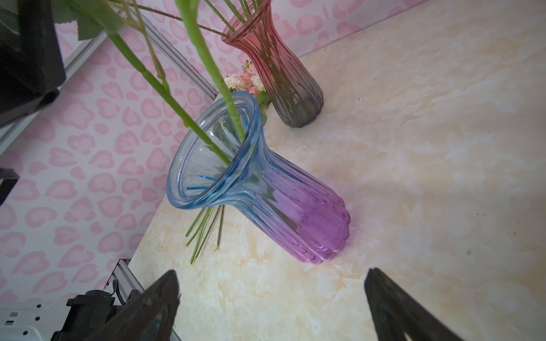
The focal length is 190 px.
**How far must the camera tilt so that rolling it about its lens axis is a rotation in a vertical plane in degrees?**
42 degrees

